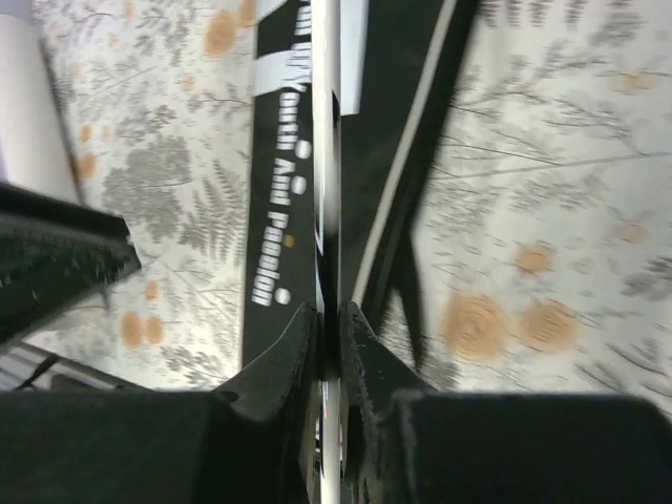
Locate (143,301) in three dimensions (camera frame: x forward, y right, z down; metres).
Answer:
(0.458, -0.196, 0.051)

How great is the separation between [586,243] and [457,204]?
0.244 ft

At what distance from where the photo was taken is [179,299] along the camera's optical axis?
427 mm

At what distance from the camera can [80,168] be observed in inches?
20.96

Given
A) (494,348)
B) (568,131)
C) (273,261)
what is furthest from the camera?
(273,261)

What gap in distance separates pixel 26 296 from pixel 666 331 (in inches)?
11.40

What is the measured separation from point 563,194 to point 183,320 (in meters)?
0.333

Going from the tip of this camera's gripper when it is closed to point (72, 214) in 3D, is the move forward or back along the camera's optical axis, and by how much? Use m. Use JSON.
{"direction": "forward", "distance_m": 0.066}

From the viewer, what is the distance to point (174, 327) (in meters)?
0.430

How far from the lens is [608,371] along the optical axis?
23.3cm

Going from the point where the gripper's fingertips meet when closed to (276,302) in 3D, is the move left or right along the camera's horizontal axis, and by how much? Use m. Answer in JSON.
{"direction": "left", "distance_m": 0.040}

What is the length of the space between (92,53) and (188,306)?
0.330 m

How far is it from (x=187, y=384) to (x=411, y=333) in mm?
235

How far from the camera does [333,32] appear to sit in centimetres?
10.9

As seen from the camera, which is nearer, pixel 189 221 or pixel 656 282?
pixel 656 282

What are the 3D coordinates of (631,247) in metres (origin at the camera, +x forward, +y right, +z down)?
(0.229, 0.149, -0.002)

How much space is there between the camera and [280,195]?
325 mm

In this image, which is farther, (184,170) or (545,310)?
(184,170)

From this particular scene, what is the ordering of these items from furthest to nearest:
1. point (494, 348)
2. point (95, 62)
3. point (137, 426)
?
1. point (95, 62)
2. point (494, 348)
3. point (137, 426)

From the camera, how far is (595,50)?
9.40 inches

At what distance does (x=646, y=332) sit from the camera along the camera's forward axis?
0.225 metres

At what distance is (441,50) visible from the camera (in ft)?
0.860

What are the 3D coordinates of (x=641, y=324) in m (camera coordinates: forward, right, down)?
(0.226, 0.152, 0.036)

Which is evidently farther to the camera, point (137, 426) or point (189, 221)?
point (189, 221)

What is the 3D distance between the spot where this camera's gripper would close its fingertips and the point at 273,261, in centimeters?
18.1

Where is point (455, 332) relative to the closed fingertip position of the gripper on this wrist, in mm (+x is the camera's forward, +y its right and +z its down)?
(129, 75, 29)

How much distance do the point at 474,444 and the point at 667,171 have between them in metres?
0.249
